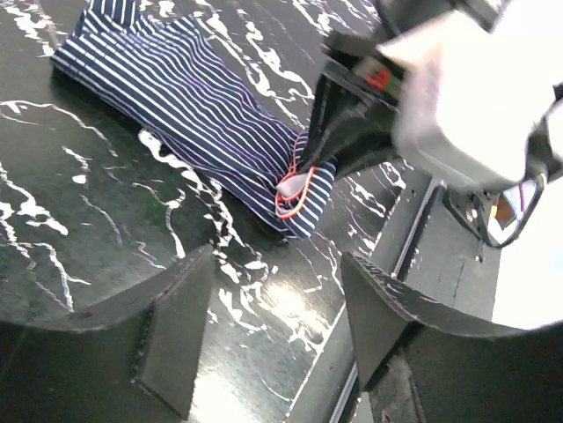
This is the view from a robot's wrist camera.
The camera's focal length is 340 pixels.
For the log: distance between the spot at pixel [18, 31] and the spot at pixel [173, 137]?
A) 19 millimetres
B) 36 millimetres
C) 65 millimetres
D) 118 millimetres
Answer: D
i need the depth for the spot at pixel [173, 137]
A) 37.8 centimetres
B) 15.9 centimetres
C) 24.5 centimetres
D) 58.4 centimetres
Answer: C
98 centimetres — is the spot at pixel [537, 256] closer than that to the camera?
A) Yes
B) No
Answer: A
